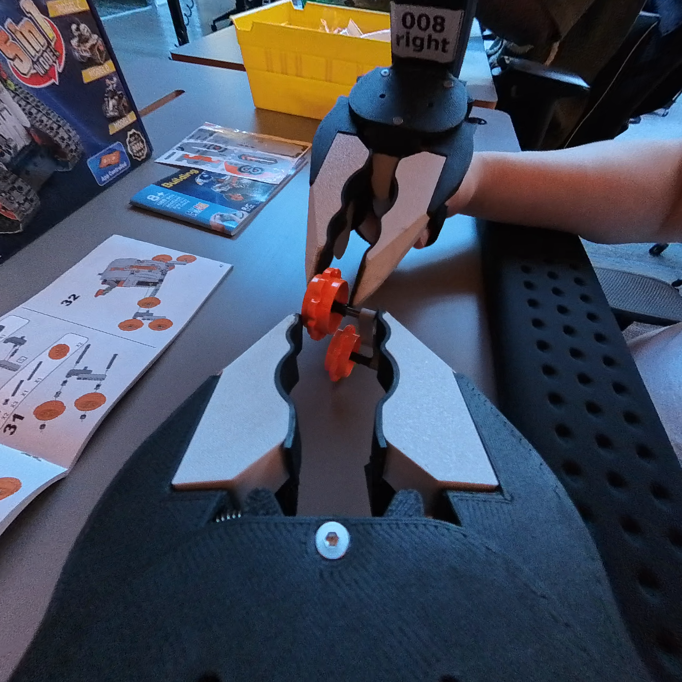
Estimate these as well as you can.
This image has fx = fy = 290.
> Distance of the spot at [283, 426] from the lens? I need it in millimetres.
76
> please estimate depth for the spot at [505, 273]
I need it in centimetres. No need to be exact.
25
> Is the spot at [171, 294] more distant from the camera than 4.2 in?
yes
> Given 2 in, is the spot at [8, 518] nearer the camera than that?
no
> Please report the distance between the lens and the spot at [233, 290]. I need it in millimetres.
248
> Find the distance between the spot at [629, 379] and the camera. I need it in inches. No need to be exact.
8
